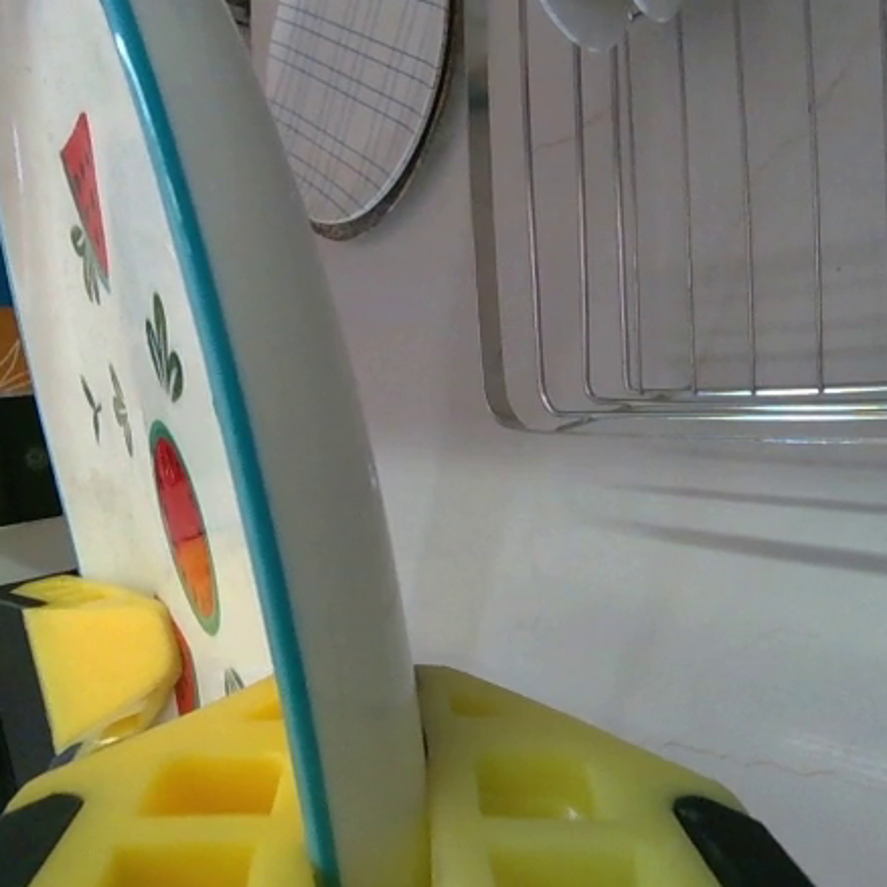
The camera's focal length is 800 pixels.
In the gripper's forward direction, the gap from the tips to the dish rack @ (746, 213) measures 0.315 m.
The vertical component of the white plate @ (252, 410)'s offset from the gripper axis, in the wrist image, is 0.048 m up.
The side of the gripper that the dish rack @ (746, 213) is on is the right.
Seen from the camera, the white plate @ (252, 410) lies at a depth of 0.055 m.
Seen from the wrist camera, the white plate @ (252, 410) is offset from the fingertips by 0.009 m left.
